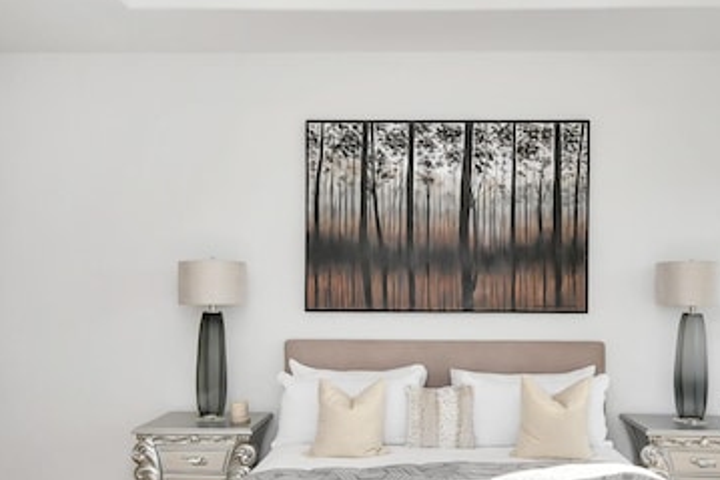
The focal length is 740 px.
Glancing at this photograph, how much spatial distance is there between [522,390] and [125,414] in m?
2.31

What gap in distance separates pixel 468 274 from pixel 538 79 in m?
1.18

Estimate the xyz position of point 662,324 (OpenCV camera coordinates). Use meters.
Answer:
(1.72, 0.48, 4.05)

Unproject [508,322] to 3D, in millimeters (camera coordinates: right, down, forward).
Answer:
(847, 470, 4128)

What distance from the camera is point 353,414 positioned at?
335cm

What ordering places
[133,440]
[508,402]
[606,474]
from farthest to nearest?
[133,440]
[508,402]
[606,474]

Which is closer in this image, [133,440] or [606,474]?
[606,474]

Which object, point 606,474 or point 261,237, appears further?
point 261,237

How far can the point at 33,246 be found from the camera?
4.41 metres

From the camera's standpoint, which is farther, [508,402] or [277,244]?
[277,244]

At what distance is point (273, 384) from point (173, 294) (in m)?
0.78

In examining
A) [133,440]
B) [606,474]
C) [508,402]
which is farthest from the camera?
[133,440]

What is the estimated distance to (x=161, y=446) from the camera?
147 inches

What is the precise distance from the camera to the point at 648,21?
3.70m

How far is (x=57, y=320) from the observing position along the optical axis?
437cm

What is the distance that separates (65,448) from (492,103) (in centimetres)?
315

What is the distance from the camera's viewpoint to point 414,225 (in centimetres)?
419

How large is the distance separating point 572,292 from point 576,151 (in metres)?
0.80

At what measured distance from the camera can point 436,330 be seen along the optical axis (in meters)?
4.16

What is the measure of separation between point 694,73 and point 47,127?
372cm

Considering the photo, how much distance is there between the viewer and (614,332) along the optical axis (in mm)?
4063

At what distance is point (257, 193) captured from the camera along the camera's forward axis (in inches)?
170

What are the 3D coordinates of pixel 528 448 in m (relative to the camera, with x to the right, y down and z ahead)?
(0.76, 0.94, 3.24)
